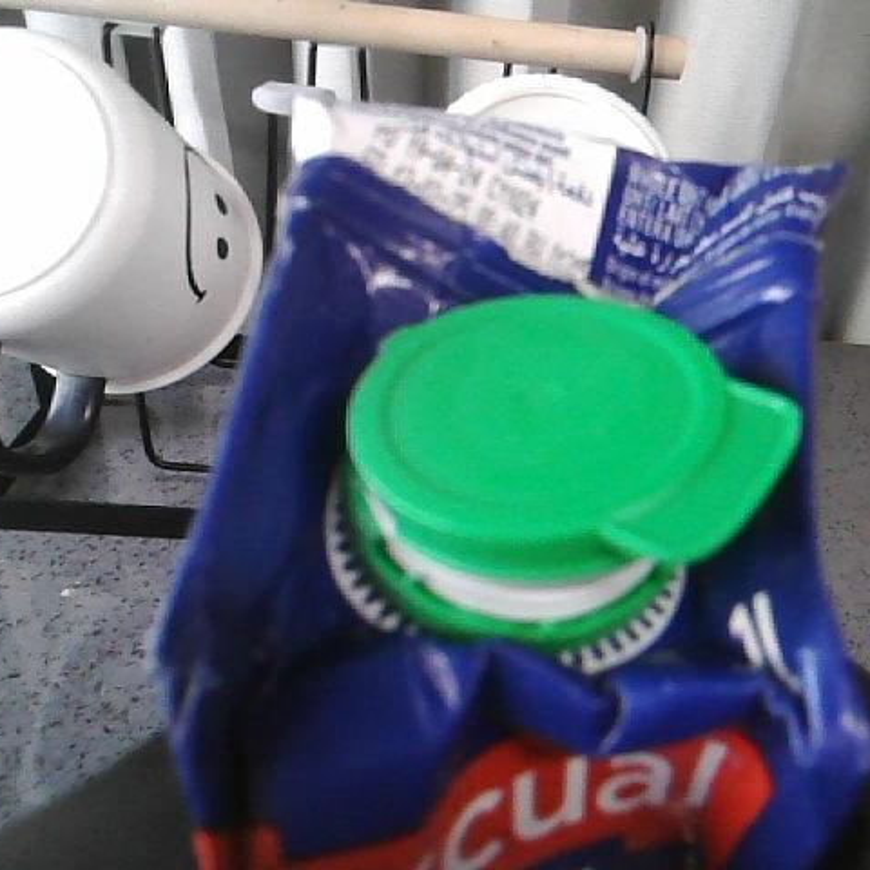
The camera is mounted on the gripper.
Question: which one is more distant the white mug at <120, 243> or the green cap at <542, 439>
Use a full sentence.
Answer: Of the white mug at <120, 243> and the green cap at <542, 439>, the one farther from the camera is the white mug.

Question: Check whether the width of the green cap at <542, 439> is under 0.6 in. Answer yes or no.
Answer: no

